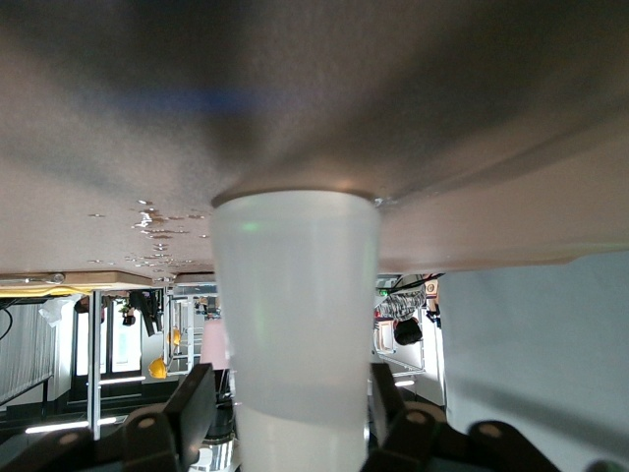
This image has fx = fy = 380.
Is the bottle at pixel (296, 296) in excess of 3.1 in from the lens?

Yes.

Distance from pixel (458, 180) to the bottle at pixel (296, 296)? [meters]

0.067 m.

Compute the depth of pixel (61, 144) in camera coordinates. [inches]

3.3 in.

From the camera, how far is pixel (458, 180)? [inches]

5.0 in.

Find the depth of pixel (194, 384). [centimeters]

13.7 cm.

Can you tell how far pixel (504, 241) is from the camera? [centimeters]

33.8 cm.

